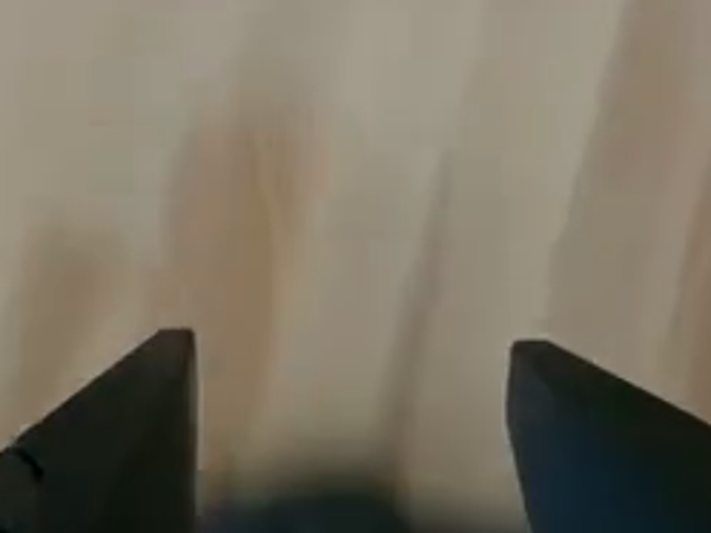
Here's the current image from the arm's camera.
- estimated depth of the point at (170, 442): 0.086 metres
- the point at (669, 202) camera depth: 0.353 metres
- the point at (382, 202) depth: 0.337 metres
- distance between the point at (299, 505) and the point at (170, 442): 0.267 metres
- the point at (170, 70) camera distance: 0.320 metres
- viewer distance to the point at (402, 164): 0.336 metres
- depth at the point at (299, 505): 0.343 metres
